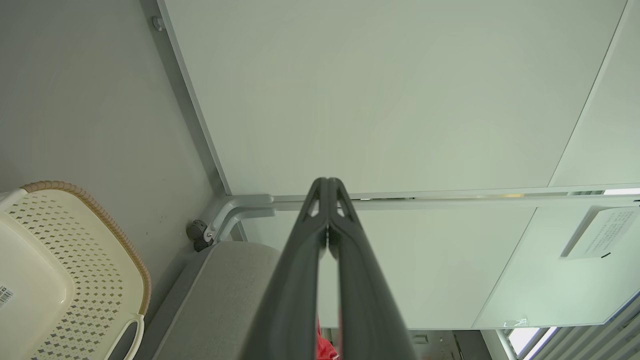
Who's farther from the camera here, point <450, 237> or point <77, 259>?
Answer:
point <450, 237>
